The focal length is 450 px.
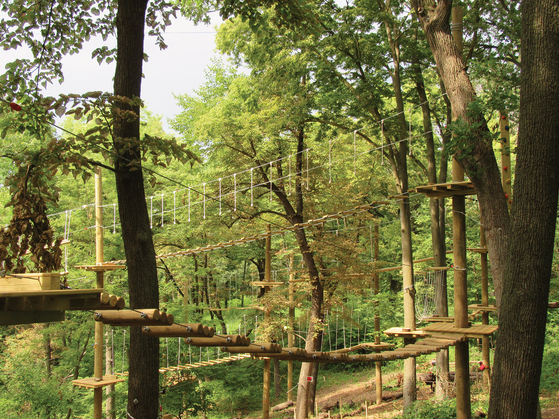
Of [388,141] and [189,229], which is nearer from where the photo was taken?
[388,141]

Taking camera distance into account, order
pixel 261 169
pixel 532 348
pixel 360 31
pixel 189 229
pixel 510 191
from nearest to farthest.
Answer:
1. pixel 532 348
2. pixel 510 191
3. pixel 360 31
4. pixel 261 169
5. pixel 189 229

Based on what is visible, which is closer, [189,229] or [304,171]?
[304,171]

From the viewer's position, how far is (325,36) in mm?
9235

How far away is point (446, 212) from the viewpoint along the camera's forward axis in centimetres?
1552

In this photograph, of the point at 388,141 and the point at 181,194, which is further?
the point at 181,194

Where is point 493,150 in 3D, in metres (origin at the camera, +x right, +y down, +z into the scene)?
(2.32, -0.64, 4.89)

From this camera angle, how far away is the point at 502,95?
14.1 ft

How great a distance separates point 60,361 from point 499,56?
1388 centimetres

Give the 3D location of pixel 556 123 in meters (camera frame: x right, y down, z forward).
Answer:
(2.19, -0.68, 3.60)

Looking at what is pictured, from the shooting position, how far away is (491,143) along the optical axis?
15.5 ft

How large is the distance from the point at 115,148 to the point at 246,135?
6.72m

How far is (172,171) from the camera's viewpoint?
52.6ft

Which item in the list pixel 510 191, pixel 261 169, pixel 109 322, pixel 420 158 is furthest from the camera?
pixel 420 158

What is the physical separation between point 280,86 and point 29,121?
270 inches

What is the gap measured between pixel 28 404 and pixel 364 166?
1074cm

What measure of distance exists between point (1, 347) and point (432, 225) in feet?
41.3

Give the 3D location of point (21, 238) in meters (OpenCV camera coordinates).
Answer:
(-1.56, 0.18, 2.67)

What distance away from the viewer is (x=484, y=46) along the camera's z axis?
31.3 ft

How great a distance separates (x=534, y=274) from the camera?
3.51 meters

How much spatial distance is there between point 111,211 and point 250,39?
8274 millimetres

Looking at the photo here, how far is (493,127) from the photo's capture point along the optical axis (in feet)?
15.8

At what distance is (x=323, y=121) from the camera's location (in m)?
9.84
